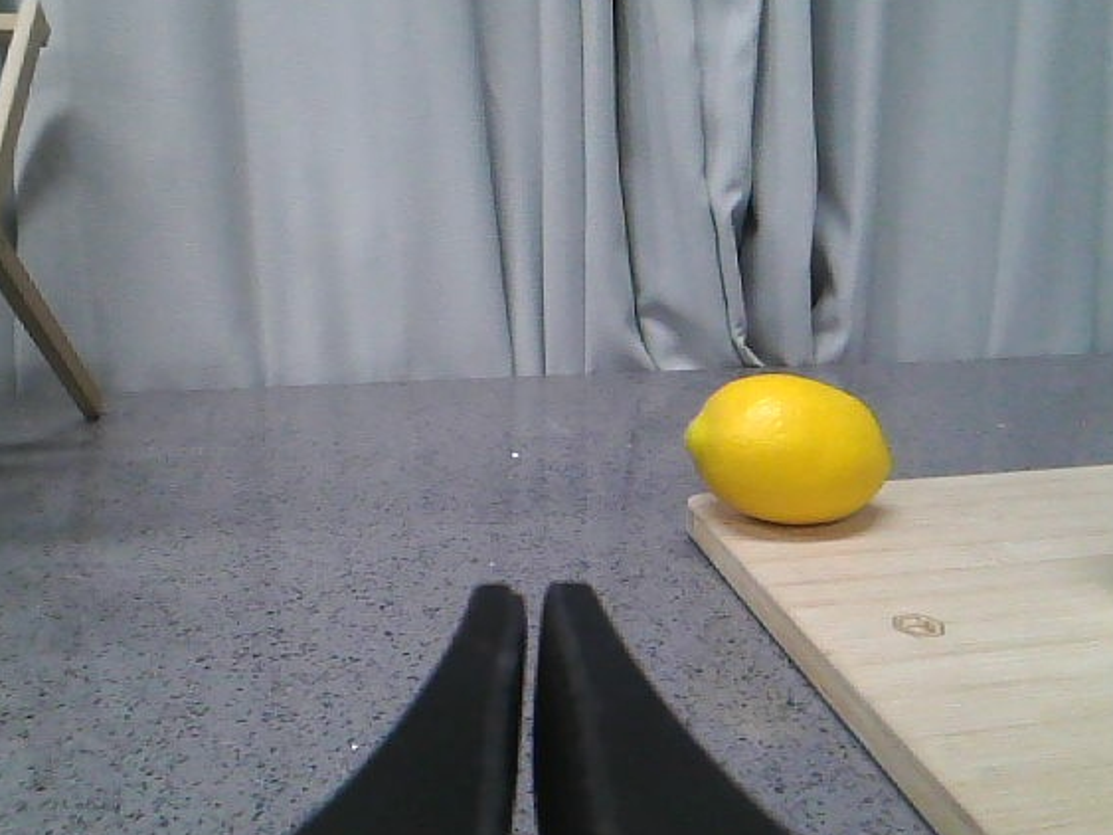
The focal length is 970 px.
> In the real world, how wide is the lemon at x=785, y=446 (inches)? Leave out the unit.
3.3
